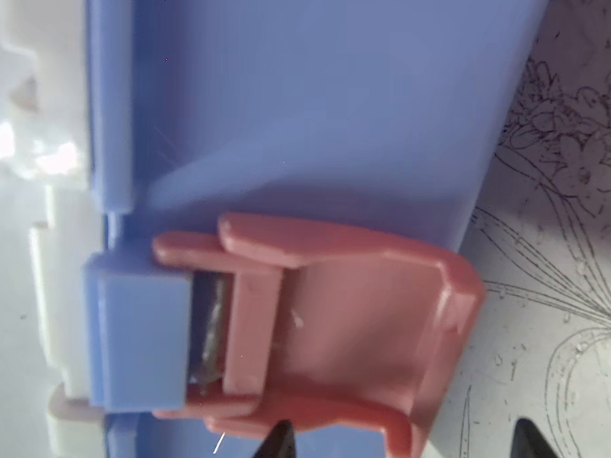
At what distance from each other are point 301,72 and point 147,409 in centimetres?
6.3

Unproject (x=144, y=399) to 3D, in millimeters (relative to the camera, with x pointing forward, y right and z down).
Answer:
(92, -27, 28)

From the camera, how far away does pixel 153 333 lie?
85 mm

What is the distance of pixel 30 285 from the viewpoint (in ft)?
0.305

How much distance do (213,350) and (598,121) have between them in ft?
0.366

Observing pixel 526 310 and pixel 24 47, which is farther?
pixel 526 310

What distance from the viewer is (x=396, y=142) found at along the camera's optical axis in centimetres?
8.0

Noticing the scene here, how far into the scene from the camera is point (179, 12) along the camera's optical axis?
0.225 ft

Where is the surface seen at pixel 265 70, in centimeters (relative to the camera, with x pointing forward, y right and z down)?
(7.3, -0.6, -2.4)

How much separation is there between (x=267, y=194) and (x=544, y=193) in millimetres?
95

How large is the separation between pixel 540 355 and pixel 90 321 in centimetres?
12.8

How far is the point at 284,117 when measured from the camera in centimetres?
7.7

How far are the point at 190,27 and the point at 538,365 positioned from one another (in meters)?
0.138

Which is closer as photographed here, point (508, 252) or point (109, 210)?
point (109, 210)

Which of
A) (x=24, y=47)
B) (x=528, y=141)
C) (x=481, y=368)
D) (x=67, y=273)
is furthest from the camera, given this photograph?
(x=481, y=368)

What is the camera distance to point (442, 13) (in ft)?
0.227

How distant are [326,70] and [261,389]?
0.058 m

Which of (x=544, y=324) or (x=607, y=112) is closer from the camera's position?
(x=607, y=112)

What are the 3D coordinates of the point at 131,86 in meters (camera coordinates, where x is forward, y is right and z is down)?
(0.073, -0.025, -0.020)

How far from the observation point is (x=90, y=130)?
0.245 ft

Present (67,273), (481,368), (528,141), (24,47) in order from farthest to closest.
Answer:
(481,368) → (528,141) → (67,273) → (24,47)

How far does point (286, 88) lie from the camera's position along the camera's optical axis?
75mm

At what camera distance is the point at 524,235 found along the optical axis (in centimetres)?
14.1
